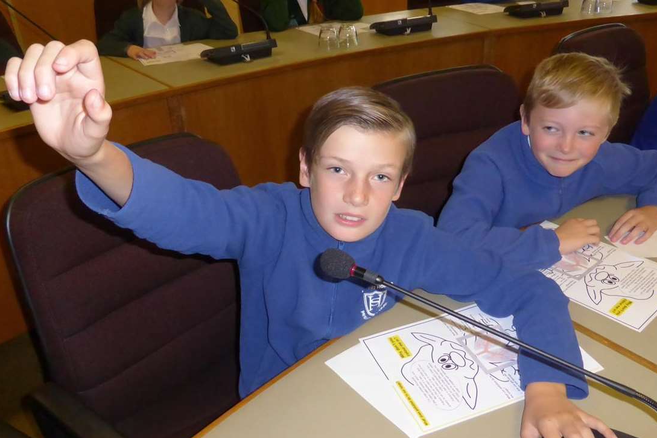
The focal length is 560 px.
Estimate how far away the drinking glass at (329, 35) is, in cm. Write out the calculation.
Opposite edges: (328, 24), (328, 50)
Actual size ≈ 11.6 cm
Apparent size = 50 - 24 = 26 px
Depth = focal length * actual size / apparent size = 560 * 11.6 / 26 = 249.8 cm
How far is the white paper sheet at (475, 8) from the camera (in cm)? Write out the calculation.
Opposite edges: (448, 6), (503, 11)
Actual size ≈ 30.8 cm
Apparent size = sqrt((503 - 448)^2 + (11 - 6)^2) = 55 px
Depth = focal length * actual size / apparent size = 560 * 30.8 / 55 = 313.6 cm
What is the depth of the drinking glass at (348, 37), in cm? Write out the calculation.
Opposite edges: (347, 23), (347, 48)
Actual size ≈ 11.3 cm
Apparent size = 48 - 23 = 25 px
Depth = focal length * actual size / apparent size = 560 * 11.3 / 25 = 253.1 cm
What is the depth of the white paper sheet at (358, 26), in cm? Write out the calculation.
Opposite edges: (299, 30), (369, 24)
Actual size ≈ 35.8 cm
Apparent size = sqrt((369 - 299)^2 + (30 - 24)^2) = 70 px
Depth = focal length * actual size / apparent size = 560 * 35.8 / 70 = 286.4 cm
